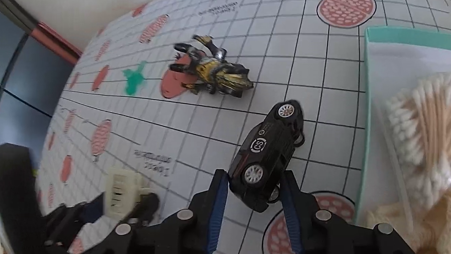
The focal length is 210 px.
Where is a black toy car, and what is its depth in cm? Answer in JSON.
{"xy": [265, 153], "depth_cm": 11.1}
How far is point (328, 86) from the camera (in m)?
0.156
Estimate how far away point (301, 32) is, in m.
0.188
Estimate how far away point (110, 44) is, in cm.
43.5
